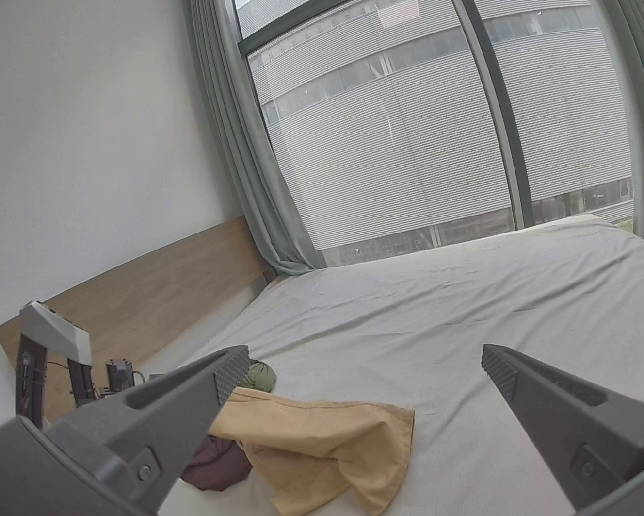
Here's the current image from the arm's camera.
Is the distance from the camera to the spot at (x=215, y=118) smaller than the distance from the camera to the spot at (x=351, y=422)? No
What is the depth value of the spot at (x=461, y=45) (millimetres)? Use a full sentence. The distance from the camera to the spot at (x=461, y=45) is 931mm.
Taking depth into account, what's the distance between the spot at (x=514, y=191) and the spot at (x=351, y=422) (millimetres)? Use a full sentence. The segment joining the spot at (x=514, y=191) and the spot at (x=351, y=422) has a length of 1326mm.
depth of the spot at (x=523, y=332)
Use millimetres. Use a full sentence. Measured from the camera, the spot at (x=523, y=332) is 529mm away.
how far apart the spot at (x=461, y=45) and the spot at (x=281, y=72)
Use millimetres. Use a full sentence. Going straight from the spot at (x=461, y=45) to the spot at (x=281, y=72) covers 1136mm.
